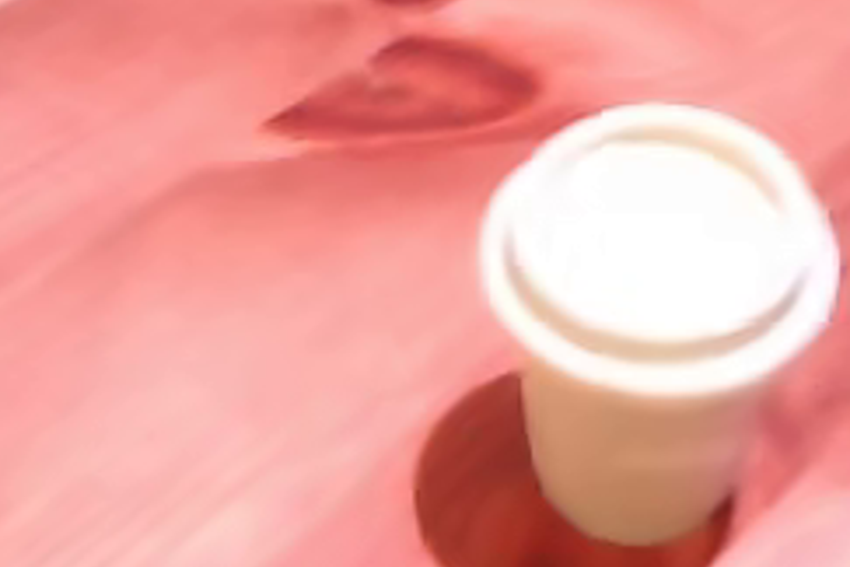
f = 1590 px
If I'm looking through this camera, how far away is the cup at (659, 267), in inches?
roughly 6 inches
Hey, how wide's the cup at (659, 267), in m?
roughly 0.03 meters
